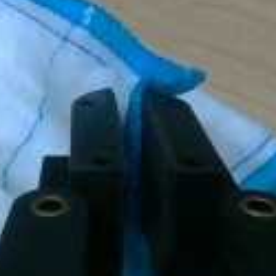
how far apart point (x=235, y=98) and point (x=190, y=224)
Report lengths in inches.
I get 4.8 inches.

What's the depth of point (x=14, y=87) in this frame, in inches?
4.0 inches from the camera.

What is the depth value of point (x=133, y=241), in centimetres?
Roughly 9.2 centimetres from the viewpoint.

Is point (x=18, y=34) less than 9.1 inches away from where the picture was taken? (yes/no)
Yes

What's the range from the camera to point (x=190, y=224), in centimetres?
The camera is 7.7 centimetres from point (x=190, y=224).

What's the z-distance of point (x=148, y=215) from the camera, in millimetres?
87 millimetres, roughly.

